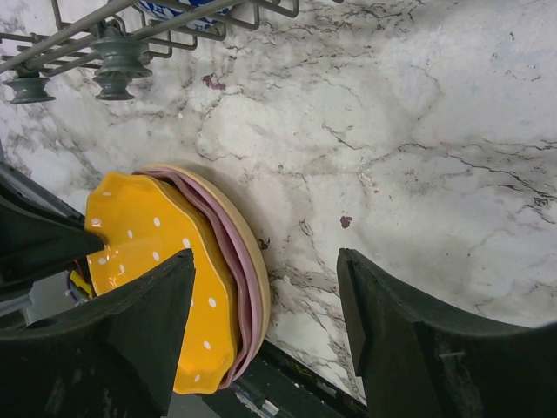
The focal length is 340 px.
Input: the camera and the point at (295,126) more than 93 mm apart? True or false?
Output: true
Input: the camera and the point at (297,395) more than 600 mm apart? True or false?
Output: false
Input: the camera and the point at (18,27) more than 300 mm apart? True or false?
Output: true
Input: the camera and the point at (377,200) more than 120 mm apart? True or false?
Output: true
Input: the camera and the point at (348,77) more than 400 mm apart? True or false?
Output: false
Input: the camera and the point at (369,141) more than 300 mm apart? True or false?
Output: false
